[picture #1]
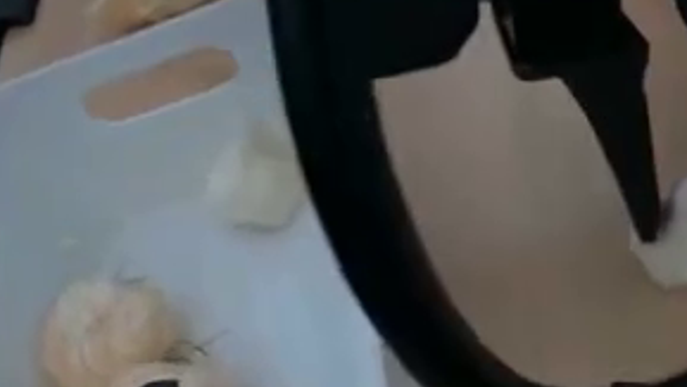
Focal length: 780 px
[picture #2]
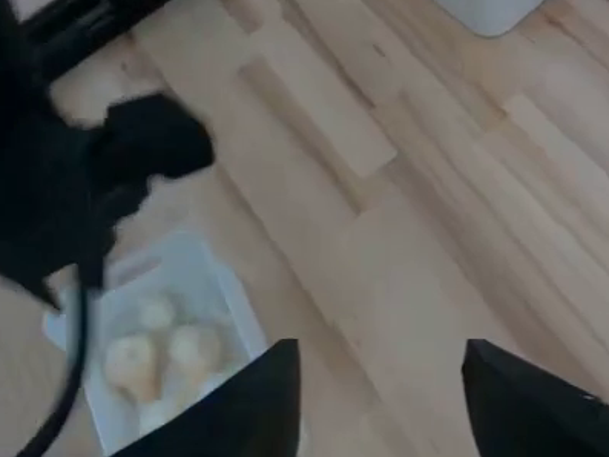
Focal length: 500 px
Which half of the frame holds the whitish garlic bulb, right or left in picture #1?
Left

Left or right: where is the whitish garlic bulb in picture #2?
Left

